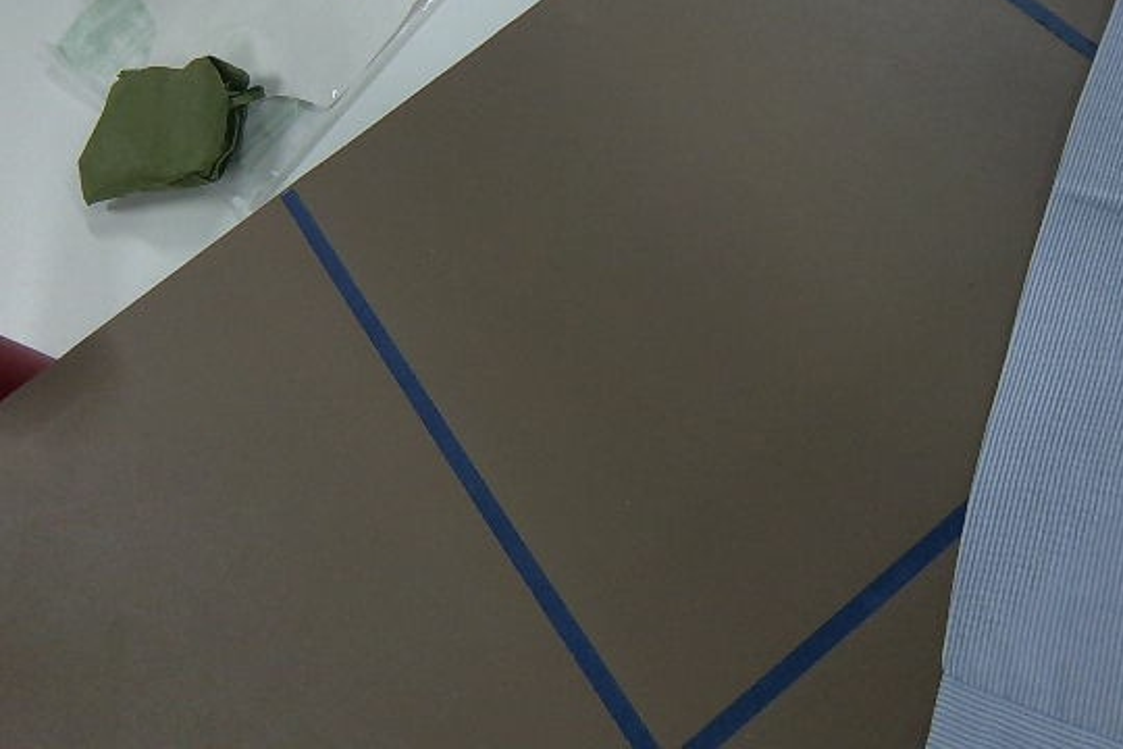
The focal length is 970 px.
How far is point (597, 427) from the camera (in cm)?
49.4
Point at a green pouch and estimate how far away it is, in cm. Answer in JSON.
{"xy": [169, 130], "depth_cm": 72.8}
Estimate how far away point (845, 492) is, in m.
0.46
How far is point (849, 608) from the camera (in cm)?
43.4
